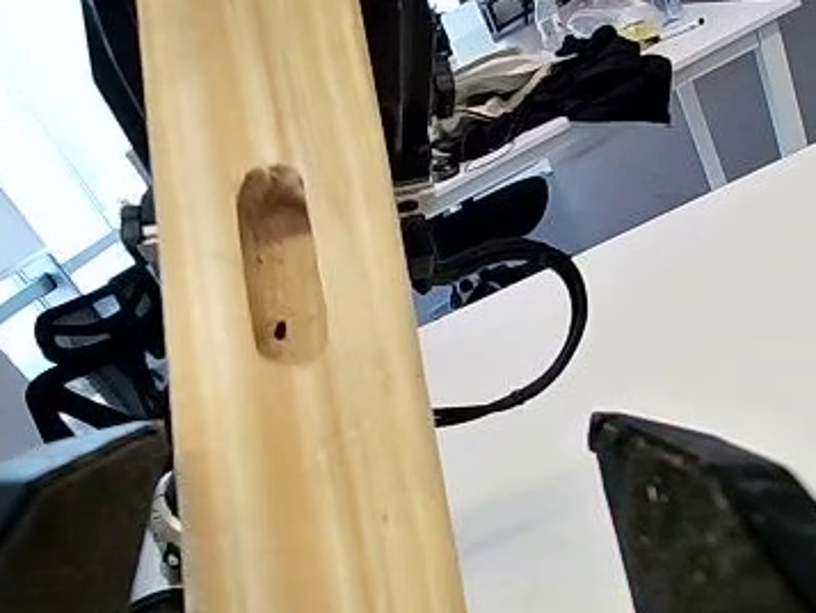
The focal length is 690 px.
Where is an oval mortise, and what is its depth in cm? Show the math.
Position in the image: (282, 257)
Edge pixels: (242, 271), (316, 260)
Size in the image = sqrt((316 - 242)^2 + (271 - 260)^2) = 75 px
Real size ≈ 1.2 cm
Distance from the camera = focal length * real size / size in the image = 690 * 1.2 / 75 = 11.0 cm
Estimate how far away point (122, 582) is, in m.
0.084
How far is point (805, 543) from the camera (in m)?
0.063
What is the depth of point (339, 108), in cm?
11.3
